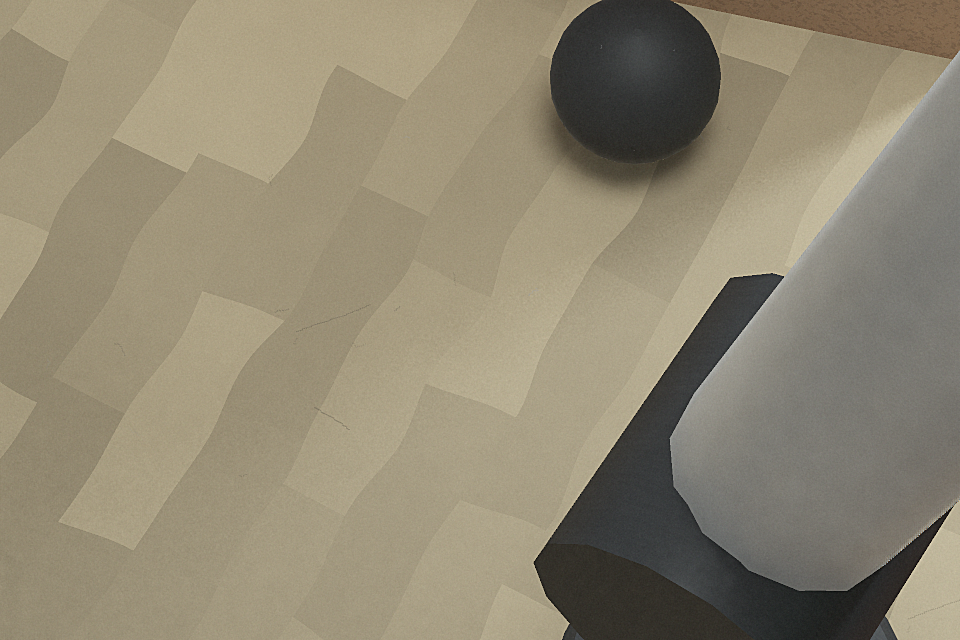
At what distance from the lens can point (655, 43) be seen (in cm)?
99.1

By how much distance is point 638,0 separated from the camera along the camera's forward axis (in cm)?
100.3

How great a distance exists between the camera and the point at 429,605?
963 mm

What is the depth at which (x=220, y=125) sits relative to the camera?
1046 millimetres

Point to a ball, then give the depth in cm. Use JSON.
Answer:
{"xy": [635, 79], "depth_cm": 98.9}

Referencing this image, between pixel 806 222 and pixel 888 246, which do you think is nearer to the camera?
pixel 888 246

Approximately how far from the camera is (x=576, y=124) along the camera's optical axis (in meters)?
1.005

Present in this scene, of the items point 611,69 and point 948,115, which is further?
point 611,69

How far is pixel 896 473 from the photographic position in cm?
65.1

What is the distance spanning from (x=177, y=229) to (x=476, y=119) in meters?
0.110

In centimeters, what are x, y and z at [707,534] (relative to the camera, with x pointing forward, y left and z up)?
(73.8, -5.6, -5.2)

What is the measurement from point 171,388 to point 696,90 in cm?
20.0

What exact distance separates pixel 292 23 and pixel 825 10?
0.187 m

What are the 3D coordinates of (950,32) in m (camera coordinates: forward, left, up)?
(1.038, -0.162, 0.099)

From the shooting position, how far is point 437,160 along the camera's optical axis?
1.038m

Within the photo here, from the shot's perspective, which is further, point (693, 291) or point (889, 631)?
point (693, 291)

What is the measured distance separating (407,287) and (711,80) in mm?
123

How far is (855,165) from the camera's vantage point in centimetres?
103.4
